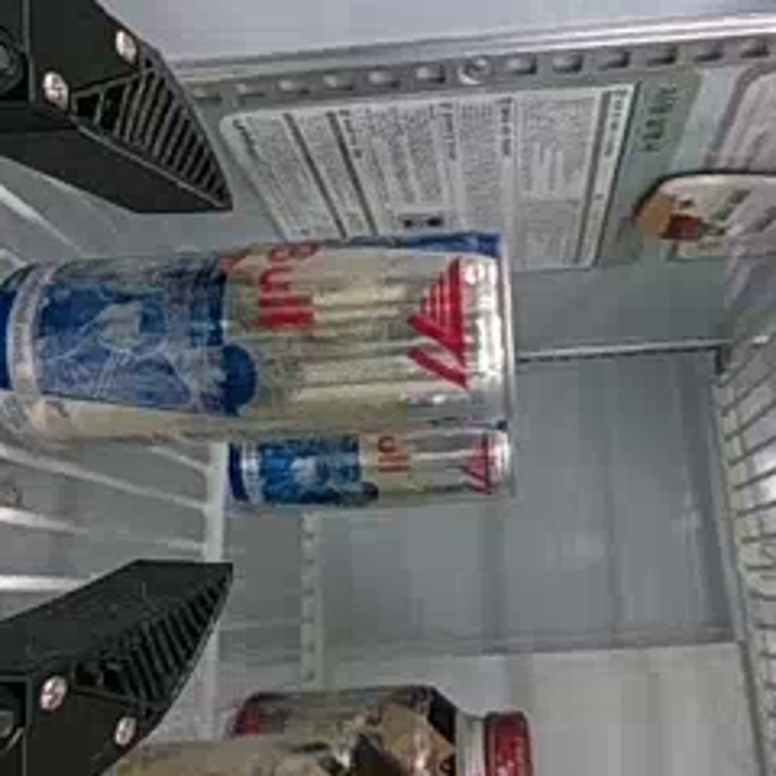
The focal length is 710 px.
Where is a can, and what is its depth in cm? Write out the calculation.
Pixel: (295, 337)
Opposite edges: (239, 250), (251, 434)
Size in the image = √((251 − 239)² + (434 − 250)²) = 184 px
True size ≈ 4.7 cm
Distance = focal length × true size ÷ size in the image = 710 × 4.7 ÷ 184 = 18.1 cm
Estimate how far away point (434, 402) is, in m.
0.172
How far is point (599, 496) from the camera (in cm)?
47.6
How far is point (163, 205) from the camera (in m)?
0.160
